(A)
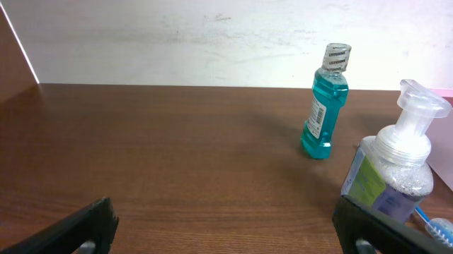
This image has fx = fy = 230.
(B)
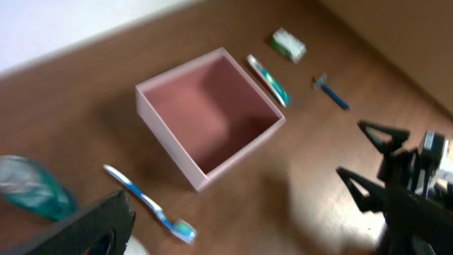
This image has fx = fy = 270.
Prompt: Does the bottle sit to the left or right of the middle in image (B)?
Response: Left.

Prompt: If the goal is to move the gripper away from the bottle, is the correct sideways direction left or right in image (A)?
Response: Left.

